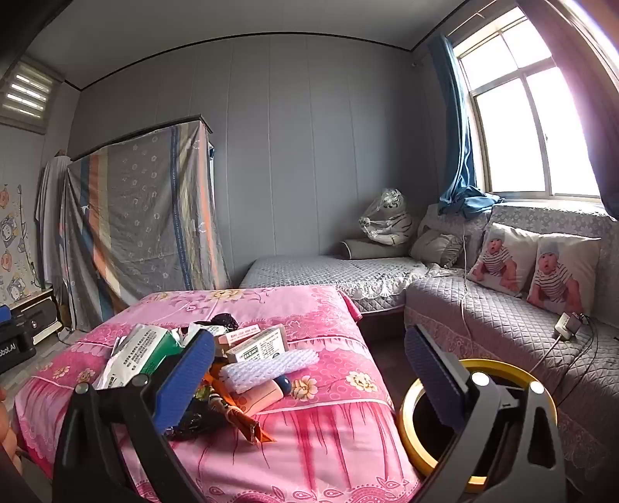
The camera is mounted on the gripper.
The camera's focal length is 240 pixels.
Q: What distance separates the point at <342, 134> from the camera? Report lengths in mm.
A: 2047
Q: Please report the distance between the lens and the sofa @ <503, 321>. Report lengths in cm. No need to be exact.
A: 63
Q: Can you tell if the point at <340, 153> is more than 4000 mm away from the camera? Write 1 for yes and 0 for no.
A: 0
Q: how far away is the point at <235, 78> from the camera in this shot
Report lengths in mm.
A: 1773
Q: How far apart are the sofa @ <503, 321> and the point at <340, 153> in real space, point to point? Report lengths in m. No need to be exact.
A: 1.96
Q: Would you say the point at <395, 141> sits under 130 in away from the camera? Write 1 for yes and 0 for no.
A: 1
